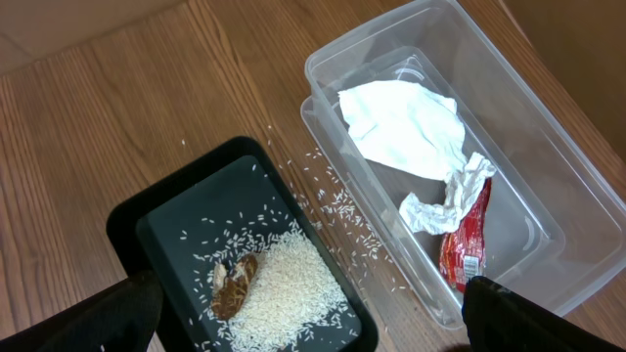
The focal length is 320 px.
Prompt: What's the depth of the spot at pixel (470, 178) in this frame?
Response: around 13.9 in

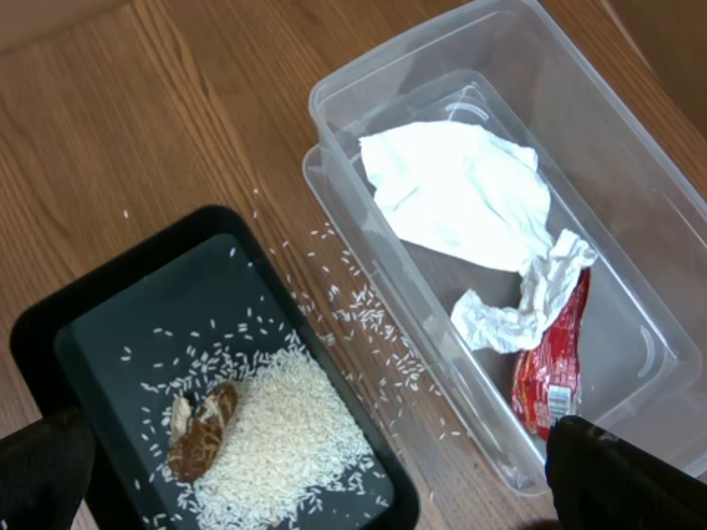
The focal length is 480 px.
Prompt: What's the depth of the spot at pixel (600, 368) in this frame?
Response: around 15.6 in

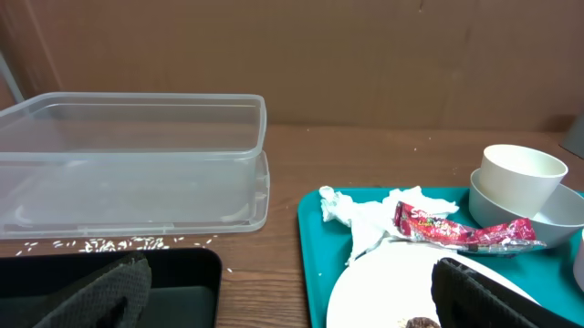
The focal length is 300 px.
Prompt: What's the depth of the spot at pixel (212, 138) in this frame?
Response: around 19.0 in

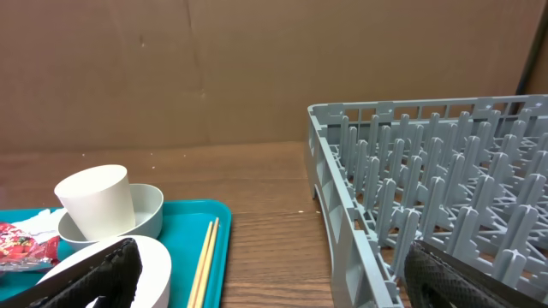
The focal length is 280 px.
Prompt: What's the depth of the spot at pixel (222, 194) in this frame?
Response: around 17.8 in

